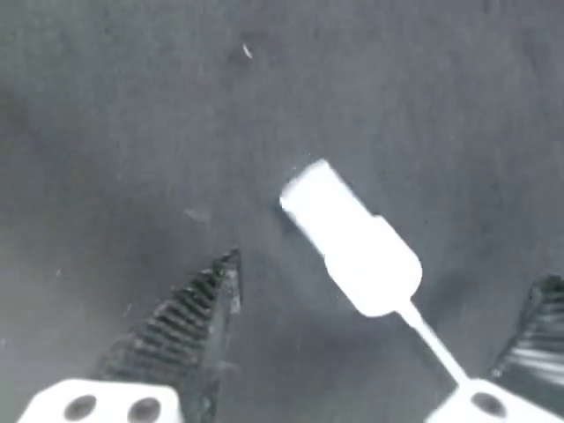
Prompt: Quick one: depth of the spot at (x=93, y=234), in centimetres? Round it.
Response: I'd say 13 cm.

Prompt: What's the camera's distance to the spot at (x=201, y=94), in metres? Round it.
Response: About 0.11 m from the camera.

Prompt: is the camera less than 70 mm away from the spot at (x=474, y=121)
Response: No.

